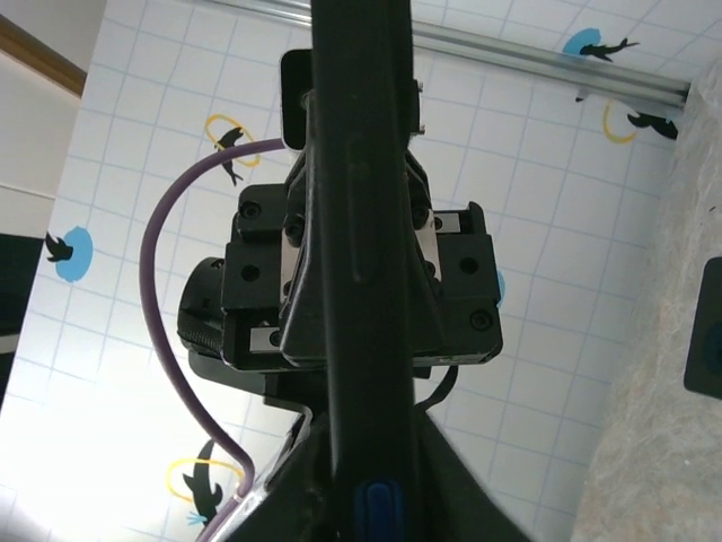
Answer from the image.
the spot at x=432, y=381 camera depth (inches):
27.8
distance between the spot at x=98, y=391 and the spot at x=350, y=95 (inches):
33.4
farther target (the spot at x=350, y=279, the spot at x=688, y=212):
spot at x=688, y=212
